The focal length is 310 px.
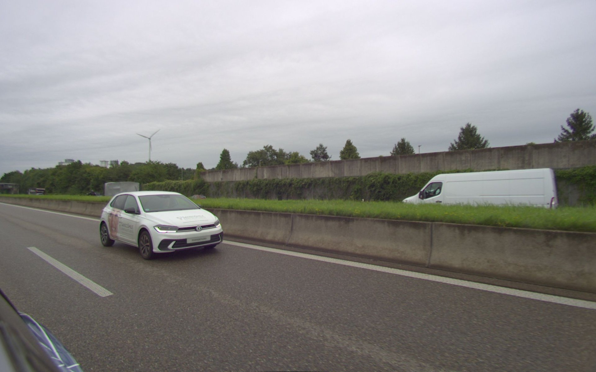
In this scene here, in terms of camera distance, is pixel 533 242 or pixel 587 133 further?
pixel 587 133

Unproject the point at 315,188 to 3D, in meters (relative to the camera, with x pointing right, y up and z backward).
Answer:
(3.08, -0.57, -43.98)

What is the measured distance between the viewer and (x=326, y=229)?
24.2ft

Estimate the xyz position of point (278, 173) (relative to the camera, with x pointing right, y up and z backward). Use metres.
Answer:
(-2.36, 1.78, -49.56)

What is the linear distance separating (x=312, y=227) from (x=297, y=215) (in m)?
0.56

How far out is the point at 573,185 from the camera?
36.7 feet

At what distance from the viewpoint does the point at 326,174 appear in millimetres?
43300

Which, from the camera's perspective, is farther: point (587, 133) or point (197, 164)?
point (197, 164)

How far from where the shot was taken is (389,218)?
21.0ft

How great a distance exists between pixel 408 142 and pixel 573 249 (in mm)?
50981

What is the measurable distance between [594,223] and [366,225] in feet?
11.7

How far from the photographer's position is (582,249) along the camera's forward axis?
4.43 m

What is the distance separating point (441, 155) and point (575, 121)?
20322mm

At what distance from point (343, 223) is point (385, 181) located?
30.8 metres

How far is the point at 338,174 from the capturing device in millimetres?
41933

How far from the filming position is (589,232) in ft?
14.5

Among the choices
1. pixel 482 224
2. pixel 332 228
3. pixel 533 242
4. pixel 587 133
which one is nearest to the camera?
pixel 533 242

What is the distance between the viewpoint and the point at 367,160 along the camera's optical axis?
39.2m

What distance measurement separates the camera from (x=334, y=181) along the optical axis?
41.3m

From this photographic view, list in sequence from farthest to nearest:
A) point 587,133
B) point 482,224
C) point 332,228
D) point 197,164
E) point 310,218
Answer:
point 197,164
point 587,133
point 310,218
point 332,228
point 482,224

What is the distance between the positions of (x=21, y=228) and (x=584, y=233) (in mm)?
18492

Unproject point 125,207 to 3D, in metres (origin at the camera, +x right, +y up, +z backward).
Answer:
(-4.94, -0.66, -9.12)

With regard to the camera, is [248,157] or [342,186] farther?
[248,157]
